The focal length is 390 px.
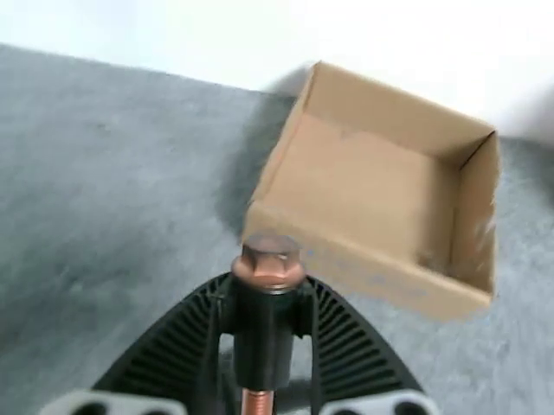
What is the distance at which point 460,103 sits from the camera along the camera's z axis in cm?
37.3

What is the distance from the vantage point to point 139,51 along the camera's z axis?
354 millimetres

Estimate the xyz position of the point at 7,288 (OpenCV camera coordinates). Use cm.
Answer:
(-17.1, 4.9, 23.8)

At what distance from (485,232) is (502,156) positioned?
145 mm

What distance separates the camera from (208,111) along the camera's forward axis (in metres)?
0.352

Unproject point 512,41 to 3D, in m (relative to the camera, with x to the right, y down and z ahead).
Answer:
(0.185, -0.137, 0.323)

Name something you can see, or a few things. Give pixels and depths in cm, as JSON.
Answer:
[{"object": "cardboard box", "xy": [363, 270], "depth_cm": 25.2}, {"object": "copper bolt", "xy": [269, 258], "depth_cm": 10.9}, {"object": "black sleeve", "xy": [260, 341], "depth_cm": 11.4}]

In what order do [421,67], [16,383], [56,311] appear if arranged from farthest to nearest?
1. [421,67]
2. [56,311]
3. [16,383]

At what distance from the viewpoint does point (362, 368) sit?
0.282 ft

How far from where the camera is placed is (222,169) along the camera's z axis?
0.319 meters

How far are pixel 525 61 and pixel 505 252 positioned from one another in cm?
16.5

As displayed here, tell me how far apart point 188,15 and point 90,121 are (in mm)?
119

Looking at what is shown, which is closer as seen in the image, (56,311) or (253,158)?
(56,311)

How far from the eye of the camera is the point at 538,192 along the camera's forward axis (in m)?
0.370

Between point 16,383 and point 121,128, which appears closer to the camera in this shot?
point 16,383

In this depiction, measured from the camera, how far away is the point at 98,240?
0.267m

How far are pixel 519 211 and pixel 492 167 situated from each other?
0.218 ft

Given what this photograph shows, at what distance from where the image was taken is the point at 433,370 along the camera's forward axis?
0.845 ft
